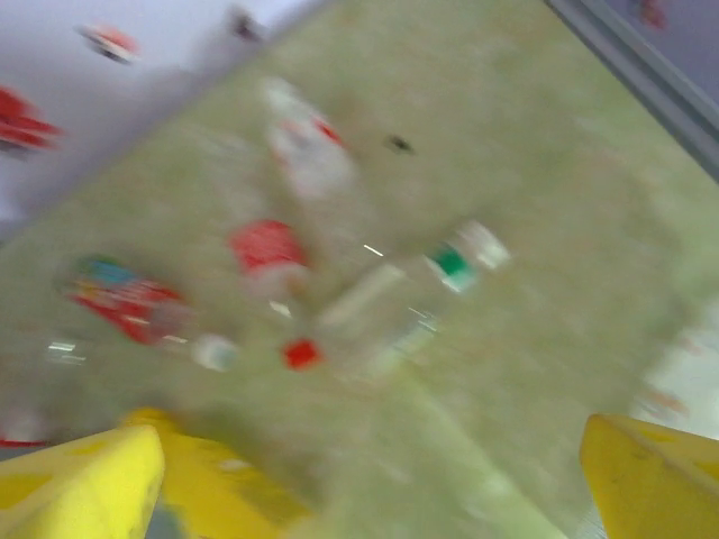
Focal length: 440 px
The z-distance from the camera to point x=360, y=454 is 36.8 centimetres.
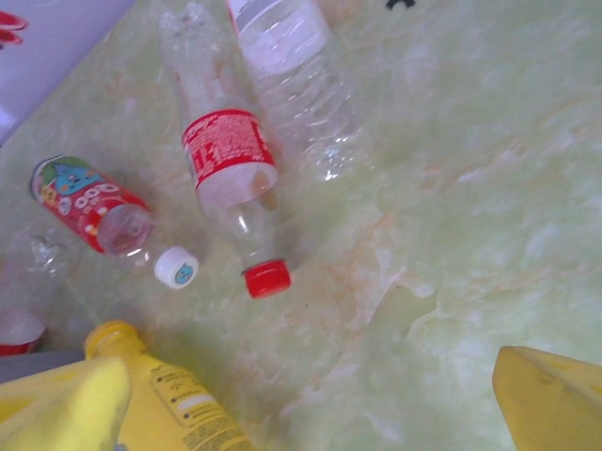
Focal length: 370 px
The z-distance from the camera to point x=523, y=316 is 20.6 centimetres.
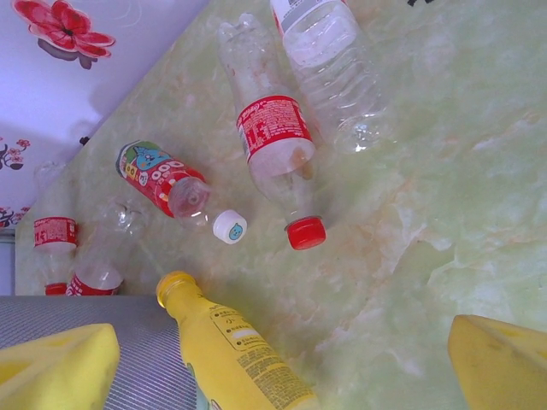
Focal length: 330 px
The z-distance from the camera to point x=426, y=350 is 23.9 centimetres.
